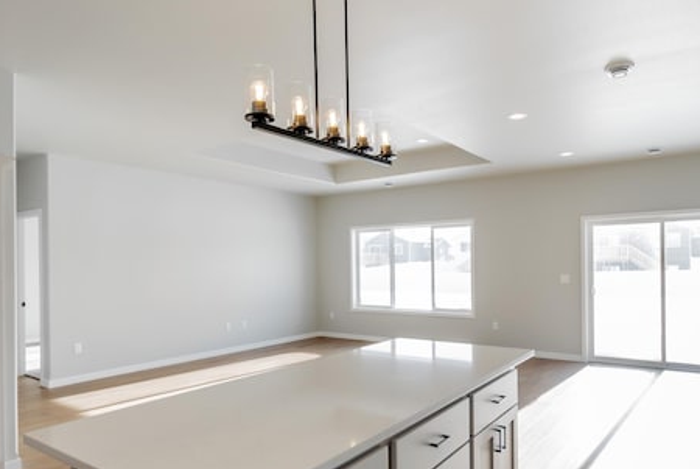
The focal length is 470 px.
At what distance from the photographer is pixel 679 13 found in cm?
235

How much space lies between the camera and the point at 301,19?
102 inches

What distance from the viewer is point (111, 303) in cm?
587

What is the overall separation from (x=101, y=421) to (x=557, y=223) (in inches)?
231

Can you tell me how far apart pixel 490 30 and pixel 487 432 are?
6.82ft

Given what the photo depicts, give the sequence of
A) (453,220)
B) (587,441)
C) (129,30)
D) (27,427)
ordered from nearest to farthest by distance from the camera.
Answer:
(129,30)
(587,441)
(27,427)
(453,220)

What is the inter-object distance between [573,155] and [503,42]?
10.3 ft

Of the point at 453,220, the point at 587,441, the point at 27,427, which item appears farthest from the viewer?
the point at 453,220

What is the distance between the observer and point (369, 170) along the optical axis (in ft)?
22.4

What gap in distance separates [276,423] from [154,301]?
5.37 metres

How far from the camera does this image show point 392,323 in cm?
766

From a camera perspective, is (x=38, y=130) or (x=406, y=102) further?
(x=38, y=130)

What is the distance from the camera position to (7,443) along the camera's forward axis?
3.18 meters

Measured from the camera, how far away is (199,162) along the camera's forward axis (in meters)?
5.94

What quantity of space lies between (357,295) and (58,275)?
4.33 meters

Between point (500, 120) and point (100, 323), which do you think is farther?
point (100, 323)

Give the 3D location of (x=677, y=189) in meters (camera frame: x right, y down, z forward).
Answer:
(3.88, -0.53, 5.32)

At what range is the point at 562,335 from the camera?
19.6ft

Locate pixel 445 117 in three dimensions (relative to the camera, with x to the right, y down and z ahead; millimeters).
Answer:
(831, -987, 4066)

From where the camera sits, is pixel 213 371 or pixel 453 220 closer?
pixel 213 371

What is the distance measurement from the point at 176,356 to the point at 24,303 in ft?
6.04

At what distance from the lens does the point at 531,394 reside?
4.46 m

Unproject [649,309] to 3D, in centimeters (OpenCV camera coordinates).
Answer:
(370, 92, 548)
